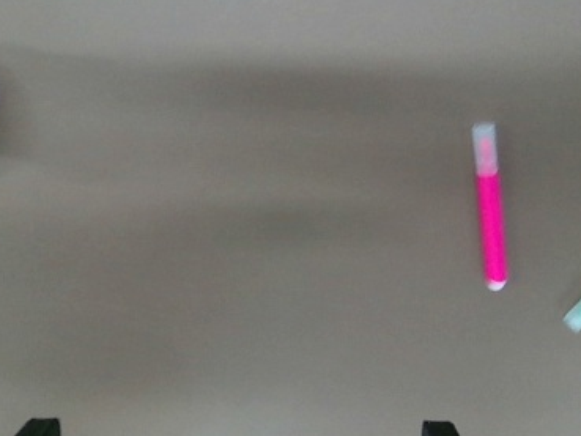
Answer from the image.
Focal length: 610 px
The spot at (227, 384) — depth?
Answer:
Looks like 52 centimeters.
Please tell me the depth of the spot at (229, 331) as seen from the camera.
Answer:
50 centimeters, roughly.
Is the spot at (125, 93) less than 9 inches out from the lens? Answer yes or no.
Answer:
No
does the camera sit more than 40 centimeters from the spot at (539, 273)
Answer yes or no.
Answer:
Yes
